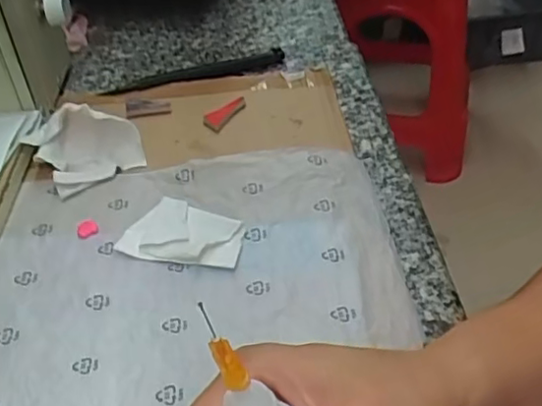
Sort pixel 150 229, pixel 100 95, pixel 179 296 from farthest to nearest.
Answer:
1. pixel 100 95
2. pixel 150 229
3. pixel 179 296

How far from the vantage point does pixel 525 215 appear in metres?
1.91

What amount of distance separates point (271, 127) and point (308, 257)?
13.6cm

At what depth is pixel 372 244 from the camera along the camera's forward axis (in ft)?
1.15

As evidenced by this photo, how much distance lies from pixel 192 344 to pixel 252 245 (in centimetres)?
6.9

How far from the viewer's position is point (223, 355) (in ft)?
0.48

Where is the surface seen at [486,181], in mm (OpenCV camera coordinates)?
(617, -62, 1816)

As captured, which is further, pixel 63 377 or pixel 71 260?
pixel 71 260

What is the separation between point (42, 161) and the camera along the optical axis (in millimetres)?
408

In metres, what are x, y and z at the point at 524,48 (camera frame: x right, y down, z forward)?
(0.826, -0.503, 2.065)

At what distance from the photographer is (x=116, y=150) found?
16.19 inches

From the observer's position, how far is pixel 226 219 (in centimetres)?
36.0

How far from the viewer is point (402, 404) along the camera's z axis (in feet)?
0.60

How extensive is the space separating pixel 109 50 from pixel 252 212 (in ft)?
0.96

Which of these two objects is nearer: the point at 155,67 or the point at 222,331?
the point at 222,331

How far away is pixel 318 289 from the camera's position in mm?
324

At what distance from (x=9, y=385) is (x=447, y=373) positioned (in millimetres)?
199

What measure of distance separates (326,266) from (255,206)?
0.205ft

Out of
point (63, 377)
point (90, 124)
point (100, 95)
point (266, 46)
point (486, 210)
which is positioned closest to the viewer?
point (63, 377)

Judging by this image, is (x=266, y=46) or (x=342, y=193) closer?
(x=342, y=193)

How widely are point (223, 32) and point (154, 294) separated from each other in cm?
34.3

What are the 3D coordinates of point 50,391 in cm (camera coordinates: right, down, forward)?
(-10.1, 8.7, 28.8)

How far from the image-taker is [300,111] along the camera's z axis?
45.9 cm
